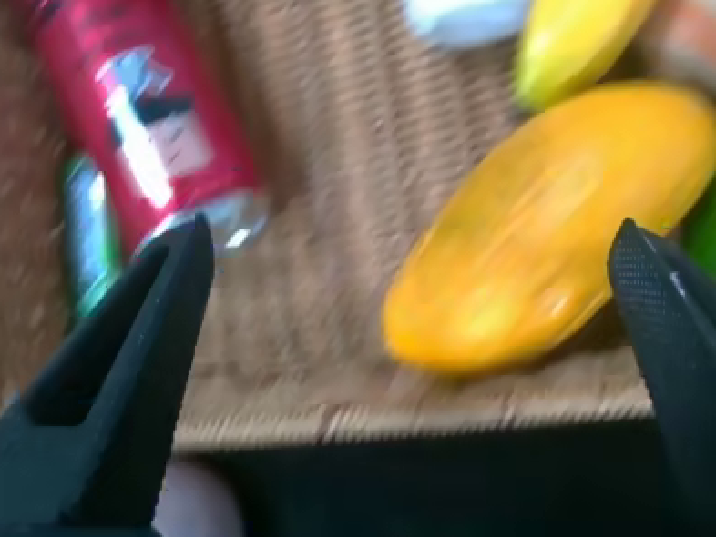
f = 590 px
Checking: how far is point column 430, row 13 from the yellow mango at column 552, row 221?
It comes to 3.6 in.

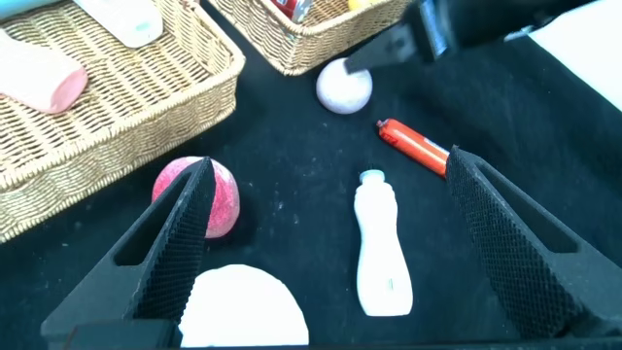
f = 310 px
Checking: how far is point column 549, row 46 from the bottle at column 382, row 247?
It comes to 24.0 in.

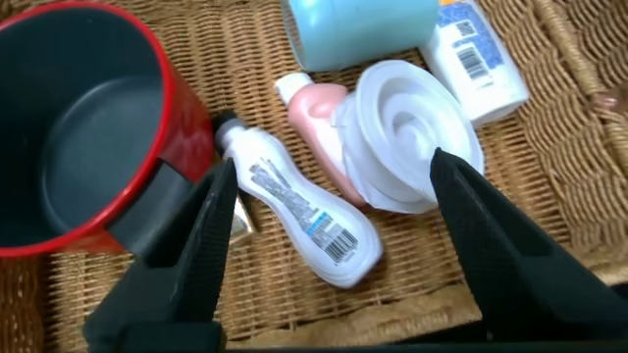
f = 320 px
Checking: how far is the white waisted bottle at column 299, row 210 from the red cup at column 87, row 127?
It comes to 6.7 in.

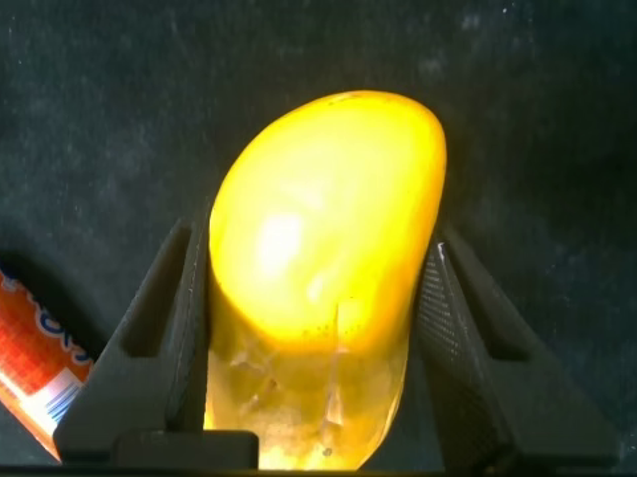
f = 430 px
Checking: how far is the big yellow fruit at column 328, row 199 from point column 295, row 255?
It comes to 0.6 in.

